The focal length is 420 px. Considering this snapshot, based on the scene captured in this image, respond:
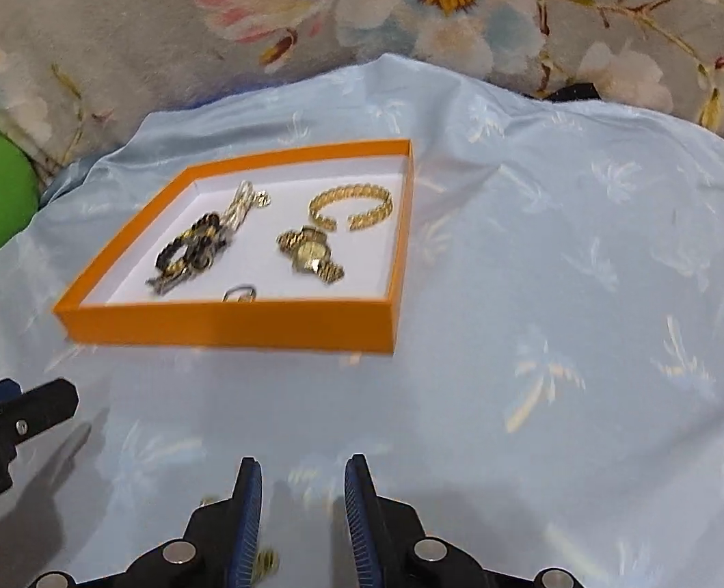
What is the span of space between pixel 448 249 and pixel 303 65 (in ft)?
1.057

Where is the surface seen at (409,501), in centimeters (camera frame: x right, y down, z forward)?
(1.8, 7.1, 13.4)

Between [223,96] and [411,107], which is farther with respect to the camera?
[223,96]

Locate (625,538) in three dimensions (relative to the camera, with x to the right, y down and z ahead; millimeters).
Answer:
(97, 78, 108)

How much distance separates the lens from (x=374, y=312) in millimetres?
177

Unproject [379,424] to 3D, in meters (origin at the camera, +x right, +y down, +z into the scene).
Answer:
(0.007, 0.051, 0.162)

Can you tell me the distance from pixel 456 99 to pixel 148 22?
0.358 meters

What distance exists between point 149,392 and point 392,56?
394 millimetres

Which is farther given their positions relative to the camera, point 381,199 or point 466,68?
point 466,68

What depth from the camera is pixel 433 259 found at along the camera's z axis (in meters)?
0.244

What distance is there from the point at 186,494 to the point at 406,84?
39.2 centimetres

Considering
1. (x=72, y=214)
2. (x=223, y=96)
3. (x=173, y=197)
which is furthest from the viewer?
(x=223, y=96)

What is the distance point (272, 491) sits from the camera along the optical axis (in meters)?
0.141

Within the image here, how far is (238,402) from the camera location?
0.178 m

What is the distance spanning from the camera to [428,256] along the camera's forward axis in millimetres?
247

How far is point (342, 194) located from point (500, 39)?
0.278m

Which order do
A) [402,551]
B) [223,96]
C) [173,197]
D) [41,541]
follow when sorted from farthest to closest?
1. [223,96]
2. [173,197]
3. [41,541]
4. [402,551]

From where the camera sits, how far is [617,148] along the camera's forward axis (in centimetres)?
30.6

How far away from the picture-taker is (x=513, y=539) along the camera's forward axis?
0.117 m

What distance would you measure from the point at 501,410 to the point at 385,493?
0.059 m

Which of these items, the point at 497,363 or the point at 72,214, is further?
the point at 72,214

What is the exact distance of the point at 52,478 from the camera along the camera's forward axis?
14.7 centimetres

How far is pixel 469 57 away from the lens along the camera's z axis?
1.339ft
